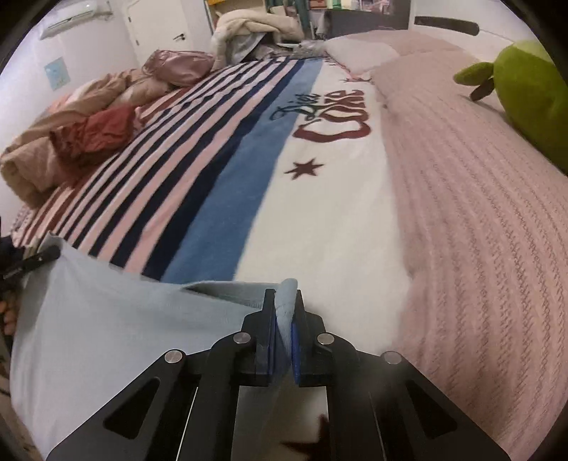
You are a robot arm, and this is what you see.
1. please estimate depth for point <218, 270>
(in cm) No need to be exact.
17 cm
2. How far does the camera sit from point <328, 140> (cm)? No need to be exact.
24 cm
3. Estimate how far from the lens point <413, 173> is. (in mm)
147 mm
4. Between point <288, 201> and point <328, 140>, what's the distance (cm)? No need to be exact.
11 cm
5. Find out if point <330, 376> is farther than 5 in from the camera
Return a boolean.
false
